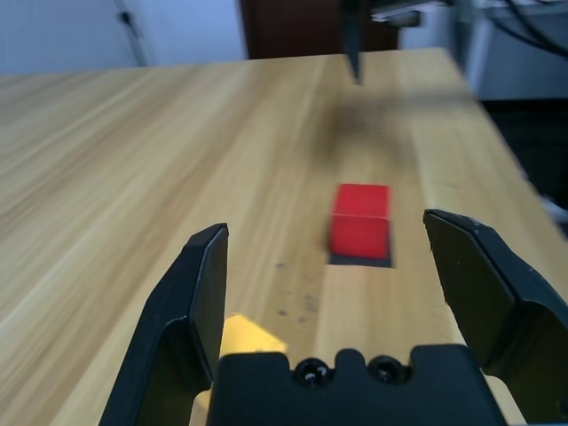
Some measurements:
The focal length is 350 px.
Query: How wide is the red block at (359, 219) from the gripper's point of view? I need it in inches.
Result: 1.5in
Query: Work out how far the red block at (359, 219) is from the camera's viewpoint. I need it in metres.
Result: 0.244m
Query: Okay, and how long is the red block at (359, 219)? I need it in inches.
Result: 2.2in
